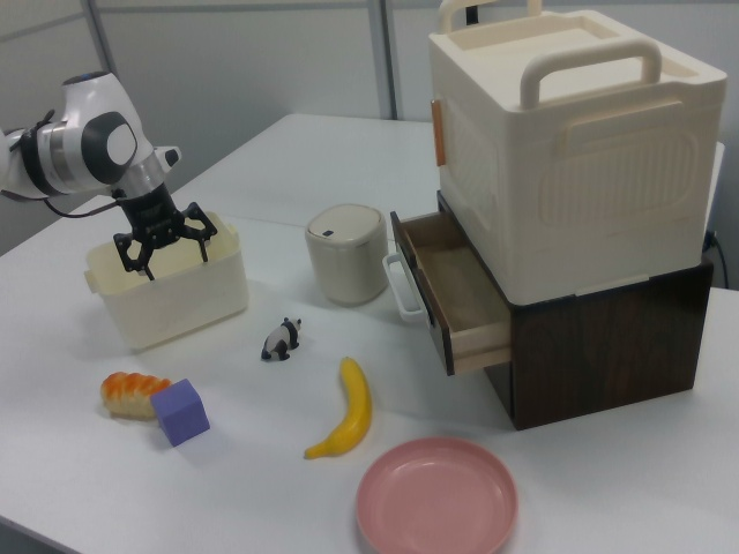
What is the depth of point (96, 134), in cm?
91.6
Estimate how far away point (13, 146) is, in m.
0.93
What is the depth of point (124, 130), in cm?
96.0
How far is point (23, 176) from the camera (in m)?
0.93
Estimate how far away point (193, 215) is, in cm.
113.1
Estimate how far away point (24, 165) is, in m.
0.92
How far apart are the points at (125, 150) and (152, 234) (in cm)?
18.5
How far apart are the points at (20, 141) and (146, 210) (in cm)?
20.2
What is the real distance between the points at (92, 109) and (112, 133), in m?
0.05
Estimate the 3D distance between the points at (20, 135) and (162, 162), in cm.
20.4
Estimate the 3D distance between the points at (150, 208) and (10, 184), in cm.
20.2
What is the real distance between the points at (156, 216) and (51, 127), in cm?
20.5
